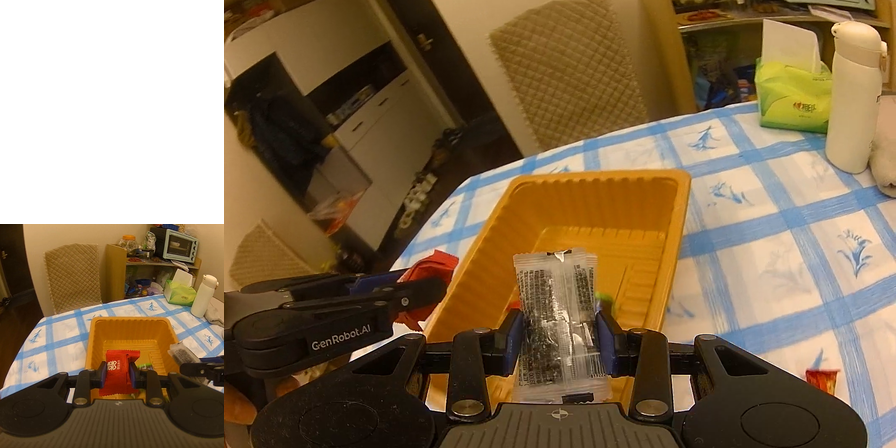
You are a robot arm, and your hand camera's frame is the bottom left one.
distance camera to the checked cloth at <56, 341> (centimeters)	37
the red packet at <120, 372> depth estimate (centimeters)	14
3D distance between the orange tray at <94, 334> and the checked cloth at <56, 341> (centimeters)	15
the orange tray at <94, 334> distance from lens (centimeters)	30
